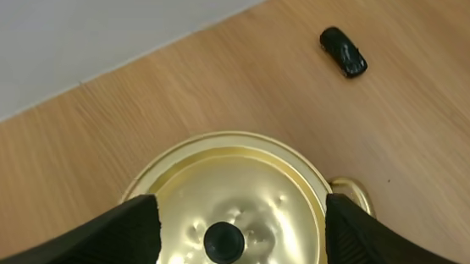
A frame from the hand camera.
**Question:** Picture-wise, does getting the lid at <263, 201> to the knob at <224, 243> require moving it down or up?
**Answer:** down

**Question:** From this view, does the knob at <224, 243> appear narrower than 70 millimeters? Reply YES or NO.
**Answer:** YES

